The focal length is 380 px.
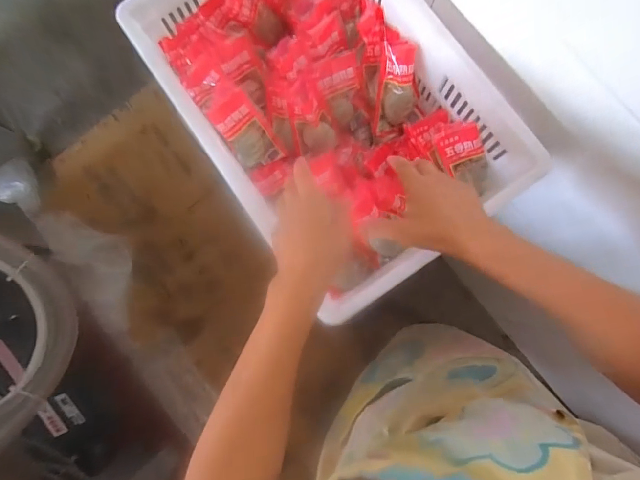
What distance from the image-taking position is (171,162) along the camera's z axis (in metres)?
1.274

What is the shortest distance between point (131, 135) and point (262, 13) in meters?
0.917

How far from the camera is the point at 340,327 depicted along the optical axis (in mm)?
1076

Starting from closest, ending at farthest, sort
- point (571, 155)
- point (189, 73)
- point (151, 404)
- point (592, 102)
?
point (592, 102), point (571, 155), point (189, 73), point (151, 404)

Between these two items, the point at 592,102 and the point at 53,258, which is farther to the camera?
the point at 53,258

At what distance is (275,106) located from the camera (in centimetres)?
53.1

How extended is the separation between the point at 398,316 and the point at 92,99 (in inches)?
49.83

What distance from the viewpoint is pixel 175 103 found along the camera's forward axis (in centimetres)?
45.6

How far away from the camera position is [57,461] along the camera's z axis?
0.773 m

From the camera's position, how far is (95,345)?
1130 mm

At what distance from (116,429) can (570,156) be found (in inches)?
51.73

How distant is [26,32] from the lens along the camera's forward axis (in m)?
1.280

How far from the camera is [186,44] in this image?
0.531 metres

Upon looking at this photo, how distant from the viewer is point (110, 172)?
129.6 centimetres

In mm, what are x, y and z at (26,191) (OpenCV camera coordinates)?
(-969, -161, 1254)

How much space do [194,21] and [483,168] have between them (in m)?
0.449

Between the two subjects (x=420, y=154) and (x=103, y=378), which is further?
(x=103, y=378)

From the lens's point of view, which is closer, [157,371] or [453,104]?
[453,104]

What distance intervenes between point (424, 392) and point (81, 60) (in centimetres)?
151.5

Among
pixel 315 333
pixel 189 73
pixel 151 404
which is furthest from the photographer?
pixel 151 404

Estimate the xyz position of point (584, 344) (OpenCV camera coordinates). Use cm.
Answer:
(21.9, 8.7, 31.5)

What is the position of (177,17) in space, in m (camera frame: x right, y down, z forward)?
(-0.193, -0.302, 0.516)

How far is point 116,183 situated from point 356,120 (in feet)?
3.417
